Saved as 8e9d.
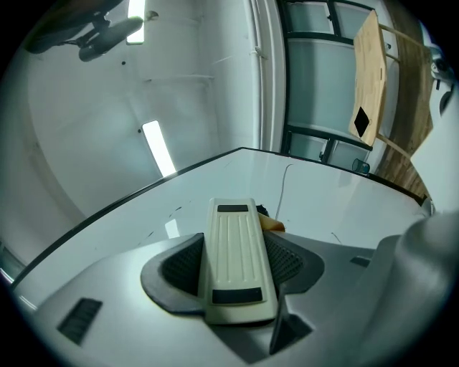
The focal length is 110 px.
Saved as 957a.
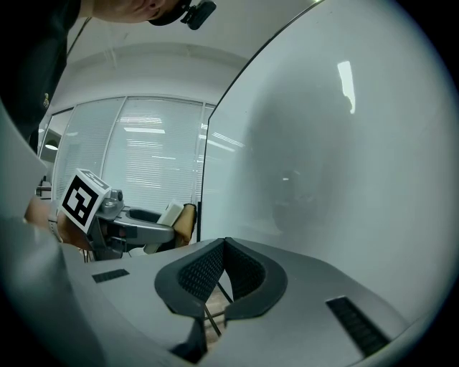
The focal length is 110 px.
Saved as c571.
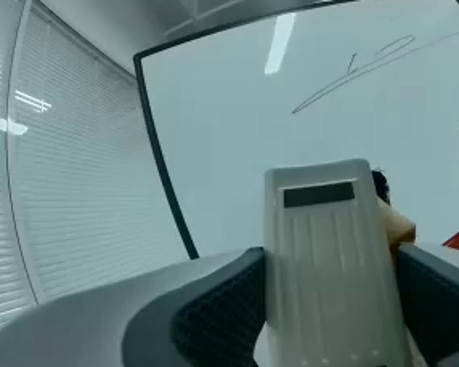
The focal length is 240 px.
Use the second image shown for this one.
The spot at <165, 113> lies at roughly 1.21 m from the camera.
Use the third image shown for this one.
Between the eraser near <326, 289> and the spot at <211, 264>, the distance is 0.04 m.
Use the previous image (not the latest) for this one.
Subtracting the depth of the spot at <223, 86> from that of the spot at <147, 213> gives -1.29 m.
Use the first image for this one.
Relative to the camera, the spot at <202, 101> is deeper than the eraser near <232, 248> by 1.85 m.
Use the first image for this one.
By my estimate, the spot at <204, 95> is 1.88 m from the camera.
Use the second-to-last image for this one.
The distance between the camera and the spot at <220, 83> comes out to 1.47 m.
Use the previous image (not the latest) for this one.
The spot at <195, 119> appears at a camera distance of 1.34 m.
